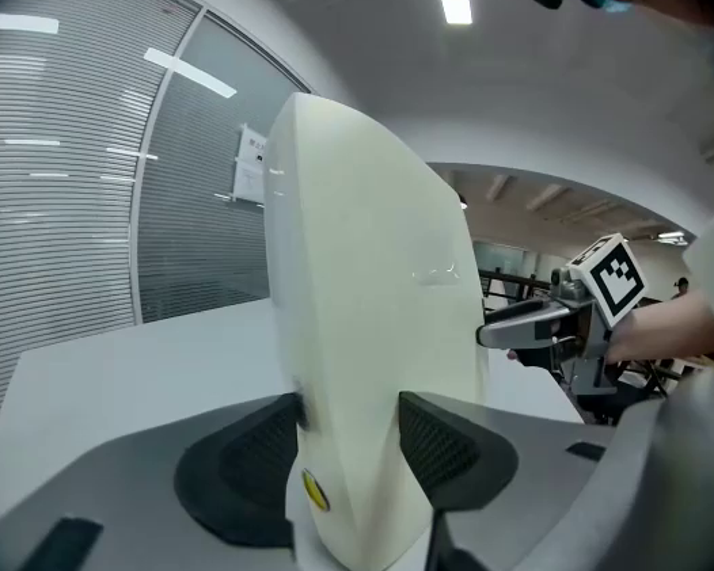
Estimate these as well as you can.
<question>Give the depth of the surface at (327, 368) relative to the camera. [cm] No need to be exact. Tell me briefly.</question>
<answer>Relative to the camera, the surface at (327, 368) sits at a depth of 9 cm.</answer>
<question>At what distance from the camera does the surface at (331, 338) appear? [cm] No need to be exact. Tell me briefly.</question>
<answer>The distance between the lens and the surface at (331, 338) is 9 cm.</answer>
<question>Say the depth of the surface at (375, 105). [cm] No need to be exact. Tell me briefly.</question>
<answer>In camera coordinates, the surface at (375, 105) has a depth of 226 cm.</answer>
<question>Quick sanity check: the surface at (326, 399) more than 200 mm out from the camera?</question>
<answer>No.</answer>
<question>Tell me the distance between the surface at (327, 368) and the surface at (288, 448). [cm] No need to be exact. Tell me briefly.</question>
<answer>The 3D distance between the surface at (327, 368) and the surface at (288, 448) comes to 5 cm.</answer>
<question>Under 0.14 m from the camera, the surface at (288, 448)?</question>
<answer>Yes.</answer>
